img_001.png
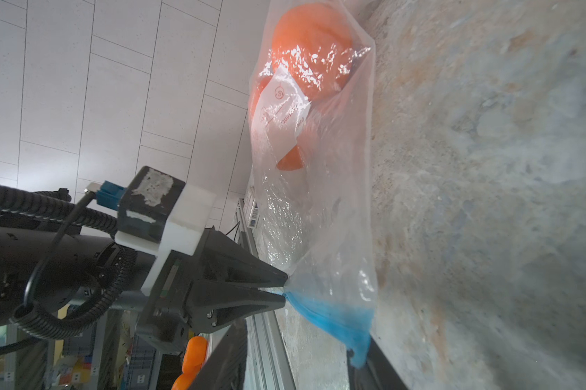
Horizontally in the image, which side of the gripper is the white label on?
left
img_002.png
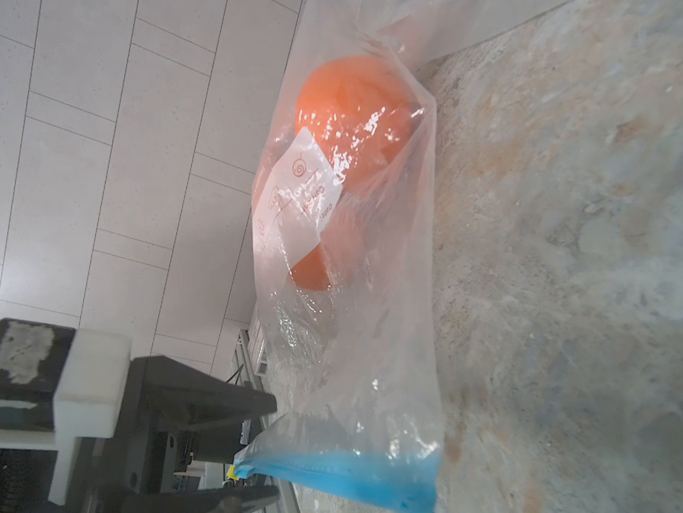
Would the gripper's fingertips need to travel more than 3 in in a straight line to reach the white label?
Yep
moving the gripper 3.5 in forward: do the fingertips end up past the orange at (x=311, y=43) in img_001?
Nope
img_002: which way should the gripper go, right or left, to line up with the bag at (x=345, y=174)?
right
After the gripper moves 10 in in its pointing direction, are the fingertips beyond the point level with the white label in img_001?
Yep
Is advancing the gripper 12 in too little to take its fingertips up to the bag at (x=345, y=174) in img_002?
Nope
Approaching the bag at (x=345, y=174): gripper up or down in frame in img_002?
up
